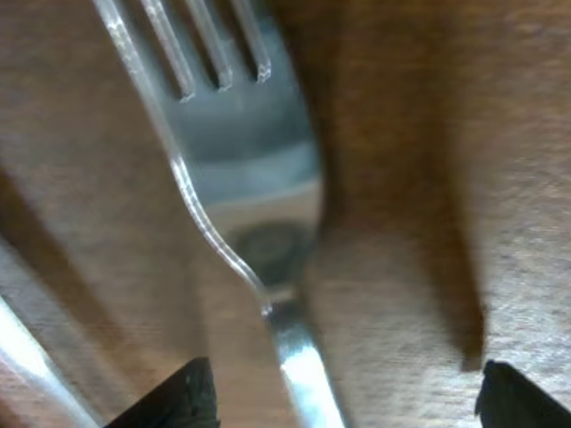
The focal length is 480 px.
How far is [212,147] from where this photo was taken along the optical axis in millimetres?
91

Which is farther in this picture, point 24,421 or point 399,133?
point 24,421

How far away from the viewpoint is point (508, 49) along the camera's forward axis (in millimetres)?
78

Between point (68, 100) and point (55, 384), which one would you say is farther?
point (55, 384)

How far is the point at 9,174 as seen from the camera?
0.326ft

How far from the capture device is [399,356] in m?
0.101

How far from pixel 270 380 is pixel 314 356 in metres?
0.012

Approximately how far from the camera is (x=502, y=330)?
0.313ft

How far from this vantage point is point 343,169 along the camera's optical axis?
8.9 cm

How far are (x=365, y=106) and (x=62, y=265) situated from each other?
7.0cm

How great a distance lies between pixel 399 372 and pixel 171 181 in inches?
2.45

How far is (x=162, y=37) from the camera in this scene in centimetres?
8.6

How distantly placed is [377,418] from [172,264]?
0.057m

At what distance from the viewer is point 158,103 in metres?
0.090

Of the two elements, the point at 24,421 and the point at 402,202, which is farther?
the point at 24,421

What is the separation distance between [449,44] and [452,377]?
69 millimetres

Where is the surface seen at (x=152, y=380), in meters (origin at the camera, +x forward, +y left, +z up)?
(0.112, 0.029, -0.037)

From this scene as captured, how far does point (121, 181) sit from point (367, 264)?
0.050 meters

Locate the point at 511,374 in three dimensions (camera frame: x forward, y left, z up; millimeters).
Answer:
(80, -40, -28)

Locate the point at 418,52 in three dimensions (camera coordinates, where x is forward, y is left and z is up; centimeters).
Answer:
(8.0, -2.3, 2.8)

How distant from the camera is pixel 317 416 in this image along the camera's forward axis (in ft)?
0.357
